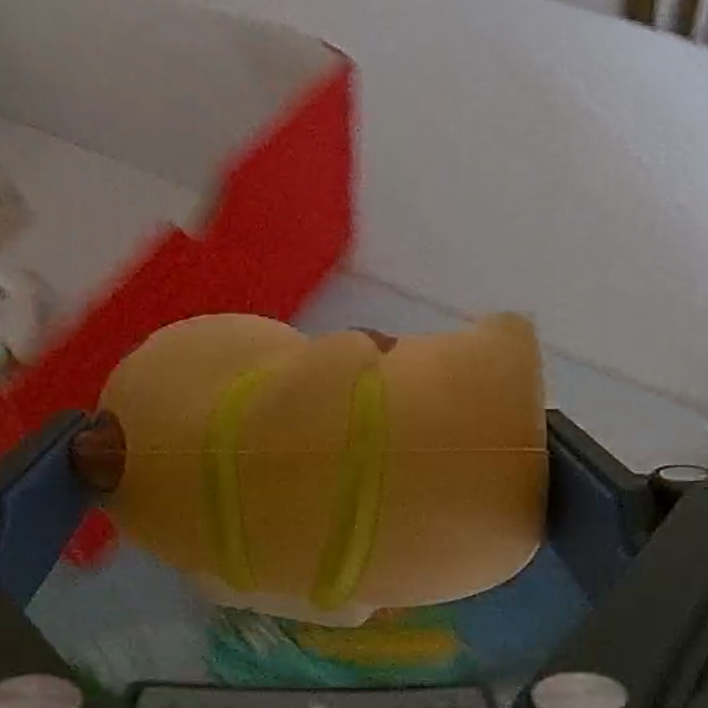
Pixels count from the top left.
Q: Okay, and how long is the yellow plush toy? I need it in centimetres. Leave out the unit.
A: 5.8
